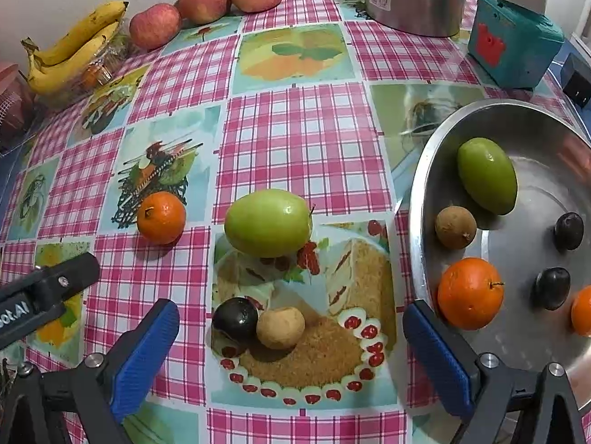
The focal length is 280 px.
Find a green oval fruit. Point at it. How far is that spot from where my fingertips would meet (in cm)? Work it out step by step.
Where the fingertips would meet: pixel (291, 300), depth ≈ 12.9 cm
Green oval fruit: pixel (266, 224), depth ≈ 14.5 cm
Forward = object depth - fingertip depth = 14.5 - 12.9 = 1.6 cm
Right of the fingertips ≈ -1.3 cm
Down from the fingertips ≈ -3.6 cm
Distance = √(forward² + right² + down²) = √(1.6² + (-1.3)² + (-3.6)²) = 4.1 cm
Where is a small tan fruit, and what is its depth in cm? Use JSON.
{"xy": [454, 224], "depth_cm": 13.9}
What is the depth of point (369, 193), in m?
0.178
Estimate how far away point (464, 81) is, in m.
0.200
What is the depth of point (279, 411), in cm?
13.8
